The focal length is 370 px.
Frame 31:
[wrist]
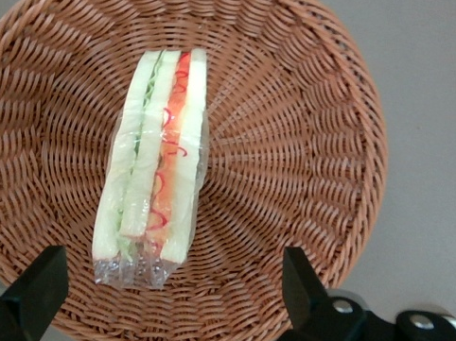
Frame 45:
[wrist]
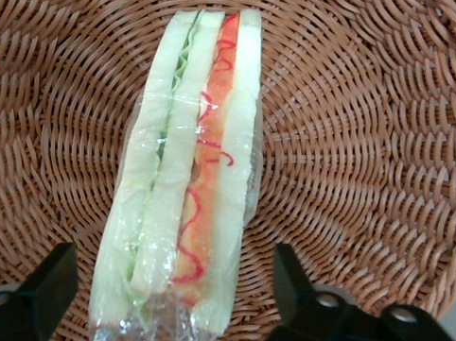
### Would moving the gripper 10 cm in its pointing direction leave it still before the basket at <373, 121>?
no

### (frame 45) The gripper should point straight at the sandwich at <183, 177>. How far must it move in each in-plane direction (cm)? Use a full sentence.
Pointing the fingers straight at the sandwich at <183, 177> calls for a shift of 0.4 cm right and 4.0 cm up.

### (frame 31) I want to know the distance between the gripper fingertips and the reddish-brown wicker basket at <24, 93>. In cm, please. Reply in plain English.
Straight-line range from the fingertips to the reddish-brown wicker basket at <24, 93>: 17.8 cm.

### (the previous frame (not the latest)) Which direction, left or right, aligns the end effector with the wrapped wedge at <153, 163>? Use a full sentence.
To bring the tool in line with the wrapped wedge at <153, 163>, nudge it left.

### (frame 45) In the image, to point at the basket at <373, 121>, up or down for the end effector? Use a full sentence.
To face the basket at <373, 121> head-on, the arm should shift in its camera frame up.

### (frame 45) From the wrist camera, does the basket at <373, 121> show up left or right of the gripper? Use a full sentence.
For alignment with the basket at <373, 121>, the direction of travel is right.

